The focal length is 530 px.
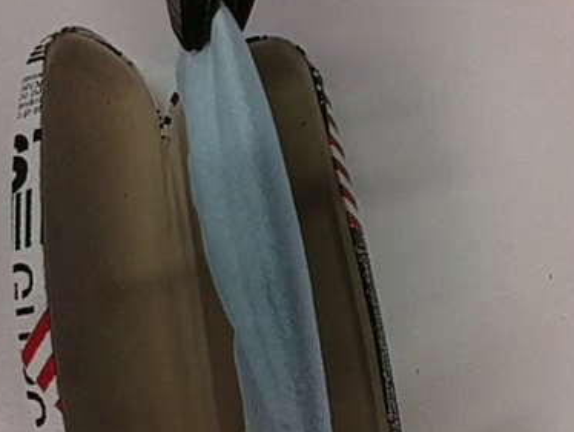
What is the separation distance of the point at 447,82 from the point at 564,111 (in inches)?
3.92

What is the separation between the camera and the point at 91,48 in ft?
0.48

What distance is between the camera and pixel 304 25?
0.23 metres

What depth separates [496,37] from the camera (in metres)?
0.29

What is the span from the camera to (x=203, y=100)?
10.7cm

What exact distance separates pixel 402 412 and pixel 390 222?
0.08 meters

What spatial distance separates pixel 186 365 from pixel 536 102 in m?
0.25

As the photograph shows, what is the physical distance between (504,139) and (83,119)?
0.21 meters

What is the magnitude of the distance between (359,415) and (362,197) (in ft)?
0.34

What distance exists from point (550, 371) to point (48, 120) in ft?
0.78

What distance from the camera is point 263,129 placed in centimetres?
10.2

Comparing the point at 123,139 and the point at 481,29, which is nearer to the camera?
the point at 123,139

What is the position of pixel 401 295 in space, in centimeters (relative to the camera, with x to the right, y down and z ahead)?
(4.6, 3.2, 20.8)

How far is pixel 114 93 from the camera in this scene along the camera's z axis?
155mm

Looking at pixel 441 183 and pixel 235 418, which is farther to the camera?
pixel 441 183

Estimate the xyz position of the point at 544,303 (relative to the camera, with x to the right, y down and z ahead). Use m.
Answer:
(0.128, 0.044, 0.240)

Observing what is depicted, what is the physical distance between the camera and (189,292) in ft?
0.55

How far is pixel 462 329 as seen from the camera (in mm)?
215

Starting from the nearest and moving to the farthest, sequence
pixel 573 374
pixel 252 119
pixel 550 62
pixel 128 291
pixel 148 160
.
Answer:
pixel 252 119
pixel 128 291
pixel 148 160
pixel 573 374
pixel 550 62

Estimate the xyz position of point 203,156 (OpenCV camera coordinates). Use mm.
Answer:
(-17, -12, 104)

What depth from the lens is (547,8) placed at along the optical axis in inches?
13.18

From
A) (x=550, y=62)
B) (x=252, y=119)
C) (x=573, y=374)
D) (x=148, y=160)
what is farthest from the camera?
(x=550, y=62)

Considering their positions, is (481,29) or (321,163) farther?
(481,29)
